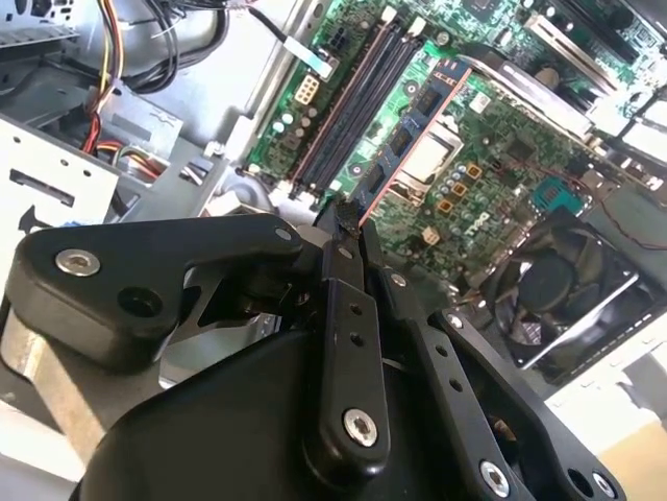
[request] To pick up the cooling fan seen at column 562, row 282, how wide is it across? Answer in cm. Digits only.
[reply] 9
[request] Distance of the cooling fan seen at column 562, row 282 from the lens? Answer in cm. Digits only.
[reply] 28
